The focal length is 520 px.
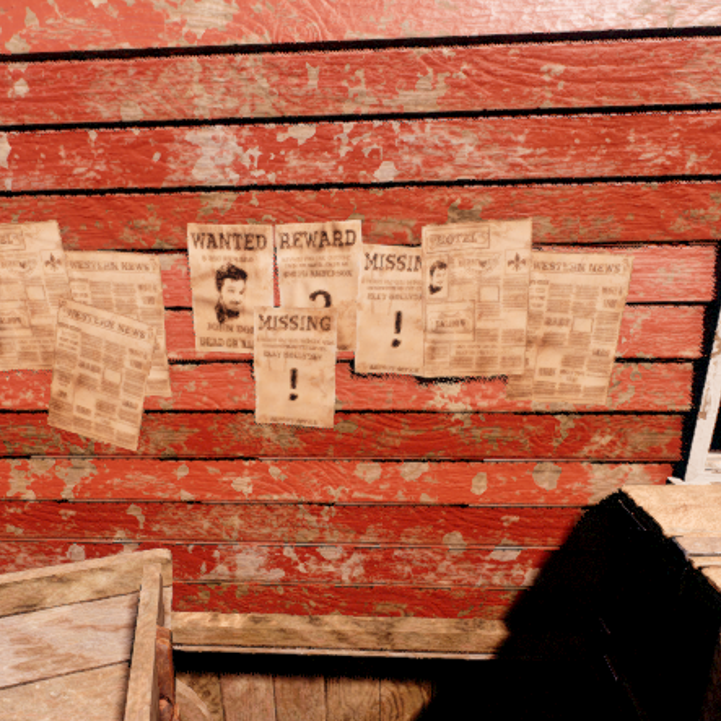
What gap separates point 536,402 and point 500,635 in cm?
108

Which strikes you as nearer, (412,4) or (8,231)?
(412,4)

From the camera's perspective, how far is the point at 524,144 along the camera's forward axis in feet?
6.27

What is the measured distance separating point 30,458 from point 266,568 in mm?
1160

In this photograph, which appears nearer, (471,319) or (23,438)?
(471,319)

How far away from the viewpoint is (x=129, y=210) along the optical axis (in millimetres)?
2011

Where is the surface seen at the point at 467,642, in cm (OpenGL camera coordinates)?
(49, -129, -225)

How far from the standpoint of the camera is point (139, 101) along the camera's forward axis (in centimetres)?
192

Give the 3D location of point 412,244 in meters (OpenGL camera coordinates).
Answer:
(0.19, 0.41, -1.98)

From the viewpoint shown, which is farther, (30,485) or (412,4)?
(30,485)

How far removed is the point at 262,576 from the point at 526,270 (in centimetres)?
174

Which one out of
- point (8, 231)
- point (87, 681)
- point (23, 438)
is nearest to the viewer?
point (87, 681)

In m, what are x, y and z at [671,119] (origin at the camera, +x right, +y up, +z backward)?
(1.05, 0.80, -1.89)

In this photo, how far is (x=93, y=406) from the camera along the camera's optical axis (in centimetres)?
216

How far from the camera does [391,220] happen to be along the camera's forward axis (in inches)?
77.9

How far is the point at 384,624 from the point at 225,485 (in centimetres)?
98

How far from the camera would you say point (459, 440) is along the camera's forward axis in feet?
7.05

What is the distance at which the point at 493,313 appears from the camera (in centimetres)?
200

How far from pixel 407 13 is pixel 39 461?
7.42ft

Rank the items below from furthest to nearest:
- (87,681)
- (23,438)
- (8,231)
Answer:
1. (23,438)
2. (8,231)
3. (87,681)

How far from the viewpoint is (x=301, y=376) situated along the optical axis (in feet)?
6.86

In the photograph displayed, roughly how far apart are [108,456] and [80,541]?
0.48 meters

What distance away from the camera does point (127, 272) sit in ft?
6.70
